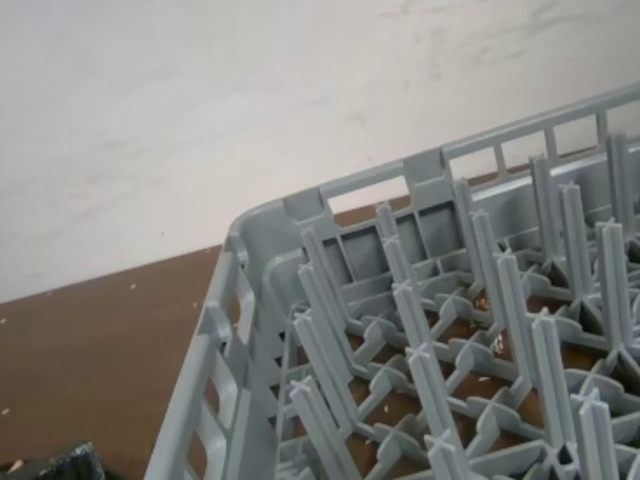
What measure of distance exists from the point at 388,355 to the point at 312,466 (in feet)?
0.33

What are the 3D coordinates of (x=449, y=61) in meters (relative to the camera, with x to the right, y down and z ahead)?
(0.130, -0.176, 0.557)

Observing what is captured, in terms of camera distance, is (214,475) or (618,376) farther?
(618,376)

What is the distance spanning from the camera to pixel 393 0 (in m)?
0.54

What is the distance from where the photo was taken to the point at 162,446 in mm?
230

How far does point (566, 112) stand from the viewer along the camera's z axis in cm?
36.8

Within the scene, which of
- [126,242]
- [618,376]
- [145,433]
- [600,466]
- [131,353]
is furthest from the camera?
[126,242]

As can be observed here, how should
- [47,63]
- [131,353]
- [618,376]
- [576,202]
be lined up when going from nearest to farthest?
[618,376]
[576,202]
[131,353]
[47,63]

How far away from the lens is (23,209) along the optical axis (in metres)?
0.70

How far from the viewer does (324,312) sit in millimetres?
381

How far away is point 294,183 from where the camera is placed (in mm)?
639

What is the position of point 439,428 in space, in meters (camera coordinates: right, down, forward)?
(0.055, 0.086, 0.250)

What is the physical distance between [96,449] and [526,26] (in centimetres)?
51.9

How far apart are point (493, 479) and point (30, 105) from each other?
60.6 cm

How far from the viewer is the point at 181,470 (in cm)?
22.7

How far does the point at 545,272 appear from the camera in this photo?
0.38m

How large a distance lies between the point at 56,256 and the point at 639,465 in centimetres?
68.6

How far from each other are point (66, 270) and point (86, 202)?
4.17 inches

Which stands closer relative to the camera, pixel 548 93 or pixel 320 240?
pixel 320 240

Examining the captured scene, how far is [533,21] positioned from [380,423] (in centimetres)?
41.3

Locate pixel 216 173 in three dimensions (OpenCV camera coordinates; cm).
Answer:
(-11.3, -7.4, 64.6)

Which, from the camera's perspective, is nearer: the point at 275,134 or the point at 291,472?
the point at 291,472

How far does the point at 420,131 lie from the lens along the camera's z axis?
59.3cm
